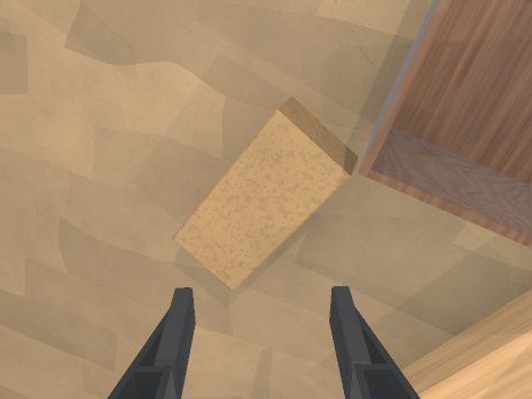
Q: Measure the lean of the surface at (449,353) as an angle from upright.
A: 0°
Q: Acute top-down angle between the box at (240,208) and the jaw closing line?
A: 51°
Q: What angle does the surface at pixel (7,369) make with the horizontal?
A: 0°
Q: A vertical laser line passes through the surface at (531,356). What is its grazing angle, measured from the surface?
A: 90°
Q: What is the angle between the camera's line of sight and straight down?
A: 28°
